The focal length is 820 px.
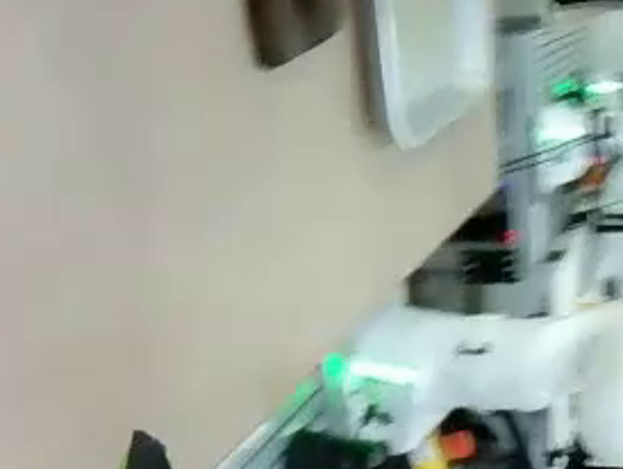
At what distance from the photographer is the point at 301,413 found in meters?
0.915

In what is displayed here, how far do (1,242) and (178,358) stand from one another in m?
0.152

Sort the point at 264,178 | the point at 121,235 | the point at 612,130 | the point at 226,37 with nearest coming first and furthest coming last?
the point at 121,235, the point at 226,37, the point at 264,178, the point at 612,130

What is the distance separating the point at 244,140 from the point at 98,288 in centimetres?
15.8

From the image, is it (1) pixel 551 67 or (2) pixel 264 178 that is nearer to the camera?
(2) pixel 264 178

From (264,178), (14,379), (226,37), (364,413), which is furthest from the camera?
(364,413)

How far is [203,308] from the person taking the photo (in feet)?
1.609

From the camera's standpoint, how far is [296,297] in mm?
598

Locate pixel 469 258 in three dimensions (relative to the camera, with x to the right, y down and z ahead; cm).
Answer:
(45.1, 6.8, 231.5)

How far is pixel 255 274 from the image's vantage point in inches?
21.44

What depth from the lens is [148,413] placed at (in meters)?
0.447

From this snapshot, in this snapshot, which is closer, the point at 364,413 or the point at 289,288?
the point at 289,288

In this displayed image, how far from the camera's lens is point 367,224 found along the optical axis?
70.3 centimetres

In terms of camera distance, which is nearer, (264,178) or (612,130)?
(264,178)

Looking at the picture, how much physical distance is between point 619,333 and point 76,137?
2.465 ft

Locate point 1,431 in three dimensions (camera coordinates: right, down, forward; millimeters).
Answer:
(-141, 88, 347)

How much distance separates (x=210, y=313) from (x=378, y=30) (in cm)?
29.6

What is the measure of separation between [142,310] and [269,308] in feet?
0.455

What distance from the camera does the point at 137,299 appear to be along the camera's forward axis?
0.434m

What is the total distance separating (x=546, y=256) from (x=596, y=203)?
0.396m

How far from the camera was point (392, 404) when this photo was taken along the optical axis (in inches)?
39.21

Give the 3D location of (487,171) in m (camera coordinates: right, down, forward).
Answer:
(0.227, -0.081, 1.039)

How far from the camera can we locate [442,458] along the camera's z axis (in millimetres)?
1140
